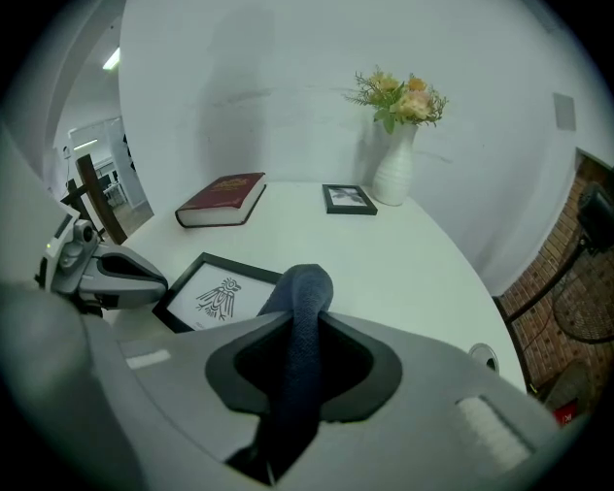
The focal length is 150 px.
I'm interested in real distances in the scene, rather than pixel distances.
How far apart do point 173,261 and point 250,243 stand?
14.1cm

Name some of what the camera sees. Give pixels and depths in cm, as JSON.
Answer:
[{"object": "cloth", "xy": [305, 287], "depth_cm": 11.1}, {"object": "table", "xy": [403, 260], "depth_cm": 20.0}]

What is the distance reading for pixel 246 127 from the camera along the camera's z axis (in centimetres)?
36.0

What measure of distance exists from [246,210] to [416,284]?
0.322 m

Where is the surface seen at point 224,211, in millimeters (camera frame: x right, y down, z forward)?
(-154, -64, 252)

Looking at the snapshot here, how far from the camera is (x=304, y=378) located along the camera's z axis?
80 millimetres

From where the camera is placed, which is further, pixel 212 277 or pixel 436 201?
pixel 436 201

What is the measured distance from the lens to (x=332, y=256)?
0.210 metres

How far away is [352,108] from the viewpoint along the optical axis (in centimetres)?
30.9

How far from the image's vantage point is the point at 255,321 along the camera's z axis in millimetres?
82

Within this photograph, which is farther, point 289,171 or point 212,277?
point 289,171

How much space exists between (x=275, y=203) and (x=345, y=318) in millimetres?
312

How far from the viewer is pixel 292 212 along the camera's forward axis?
1.004 ft

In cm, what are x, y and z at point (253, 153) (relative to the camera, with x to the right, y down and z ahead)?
(-17.4, -29.5, 41.3)

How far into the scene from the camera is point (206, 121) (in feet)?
1.109

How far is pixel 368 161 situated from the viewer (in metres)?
0.403

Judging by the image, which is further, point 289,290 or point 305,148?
point 305,148

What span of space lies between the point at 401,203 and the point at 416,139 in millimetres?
245
